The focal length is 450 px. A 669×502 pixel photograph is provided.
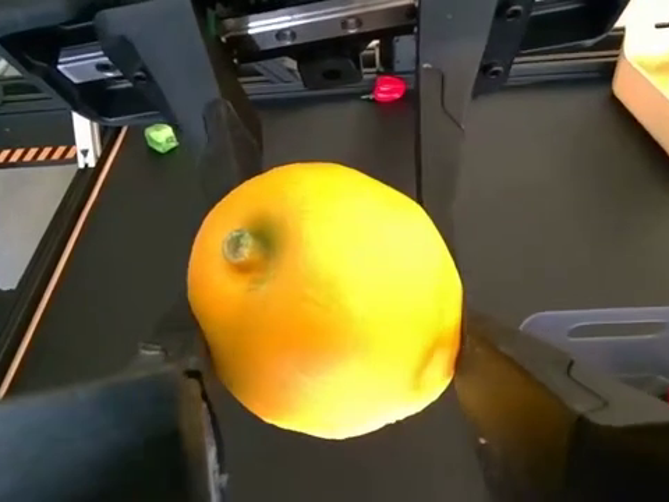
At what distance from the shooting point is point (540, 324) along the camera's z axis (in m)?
0.27

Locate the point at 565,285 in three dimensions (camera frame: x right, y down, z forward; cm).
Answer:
(18.7, 2.8, 37.2)

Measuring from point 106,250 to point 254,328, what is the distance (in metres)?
0.41

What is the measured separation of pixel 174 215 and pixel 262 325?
0.40 meters

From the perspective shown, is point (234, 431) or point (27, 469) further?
point (234, 431)

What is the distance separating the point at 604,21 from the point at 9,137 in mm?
2289

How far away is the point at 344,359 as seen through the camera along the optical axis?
0.268 ft

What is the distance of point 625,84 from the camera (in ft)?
1.56

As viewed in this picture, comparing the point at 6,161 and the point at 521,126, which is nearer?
the point at 521,126

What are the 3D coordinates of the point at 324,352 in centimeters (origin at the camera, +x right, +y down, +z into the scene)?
(-0.2, 1.8, 8.1)

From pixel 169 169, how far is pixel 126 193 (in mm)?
52

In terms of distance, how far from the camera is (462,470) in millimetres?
292

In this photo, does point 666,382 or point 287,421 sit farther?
point 666,382

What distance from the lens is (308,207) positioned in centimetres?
8.4

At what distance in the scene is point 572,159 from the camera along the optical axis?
460 millimetres

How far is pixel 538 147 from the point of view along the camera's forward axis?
47.5 centimetres

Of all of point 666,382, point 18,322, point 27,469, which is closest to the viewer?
point 27,469

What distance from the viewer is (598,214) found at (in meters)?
0.41

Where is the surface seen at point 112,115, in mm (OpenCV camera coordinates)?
(-80, -49, 160)

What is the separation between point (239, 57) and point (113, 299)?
319mm

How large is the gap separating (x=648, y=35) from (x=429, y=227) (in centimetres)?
55.8

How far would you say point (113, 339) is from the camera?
14.54 inches

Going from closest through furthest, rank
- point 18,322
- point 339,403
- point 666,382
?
point 339,403
point 666,382
point 18,322
